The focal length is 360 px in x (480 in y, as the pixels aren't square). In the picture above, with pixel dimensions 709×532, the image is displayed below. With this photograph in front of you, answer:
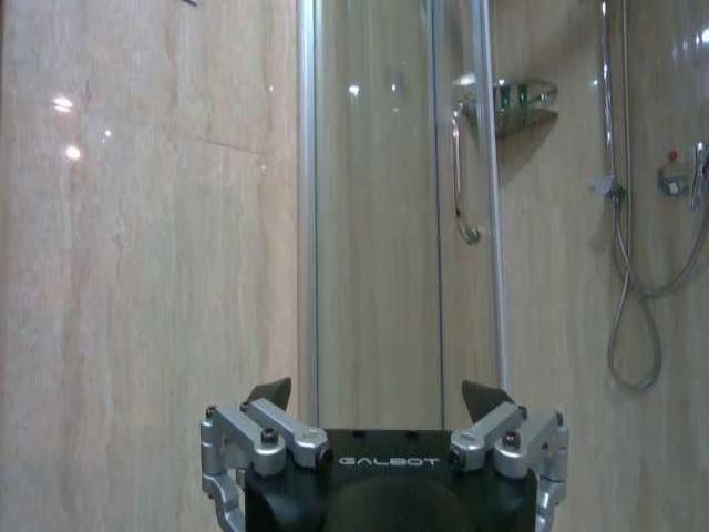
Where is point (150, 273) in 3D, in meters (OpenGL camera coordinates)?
(-0.356, -0.003, -0.616)

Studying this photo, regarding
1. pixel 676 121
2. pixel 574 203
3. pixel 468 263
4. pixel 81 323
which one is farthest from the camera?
pixel 574 203

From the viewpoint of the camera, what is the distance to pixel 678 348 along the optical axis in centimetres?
92.0

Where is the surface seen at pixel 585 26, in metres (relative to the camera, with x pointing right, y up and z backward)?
(0.687, 0.558, -1.095)

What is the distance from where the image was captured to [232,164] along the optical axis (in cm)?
70.4

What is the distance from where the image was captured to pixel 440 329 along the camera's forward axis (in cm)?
51.7

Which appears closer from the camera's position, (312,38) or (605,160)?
(312,38)

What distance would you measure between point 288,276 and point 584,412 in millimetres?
921

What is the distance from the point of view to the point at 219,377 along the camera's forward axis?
2.209 ft

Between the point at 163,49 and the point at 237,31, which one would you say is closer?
the point at 163,49

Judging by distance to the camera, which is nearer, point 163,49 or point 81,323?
point 81,323

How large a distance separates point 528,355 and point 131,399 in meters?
1.10

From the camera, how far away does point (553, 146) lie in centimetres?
115.3

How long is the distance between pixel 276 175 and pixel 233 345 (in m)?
0.27

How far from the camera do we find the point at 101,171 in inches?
22.94

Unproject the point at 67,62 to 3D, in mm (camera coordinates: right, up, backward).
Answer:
(-455, 243, -563)

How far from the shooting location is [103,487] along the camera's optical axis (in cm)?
56.6

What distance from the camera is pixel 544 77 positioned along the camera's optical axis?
1.18 m

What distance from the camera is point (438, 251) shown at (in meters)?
0.51

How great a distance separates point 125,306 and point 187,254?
0.379 ft

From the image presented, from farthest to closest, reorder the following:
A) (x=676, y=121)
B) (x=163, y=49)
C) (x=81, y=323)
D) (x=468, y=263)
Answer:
1. (x=676, y=121)
2. (x=163, y=49)
3. (x=81, y=323)
4. (x=468, y=263)

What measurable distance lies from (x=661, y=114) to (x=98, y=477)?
1.38 m

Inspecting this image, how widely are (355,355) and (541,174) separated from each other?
33.24 inches
